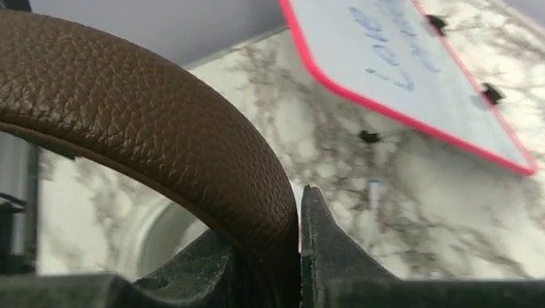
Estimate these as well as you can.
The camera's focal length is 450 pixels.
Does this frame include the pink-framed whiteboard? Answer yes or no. yes
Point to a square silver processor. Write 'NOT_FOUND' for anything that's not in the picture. NOT_FOUND
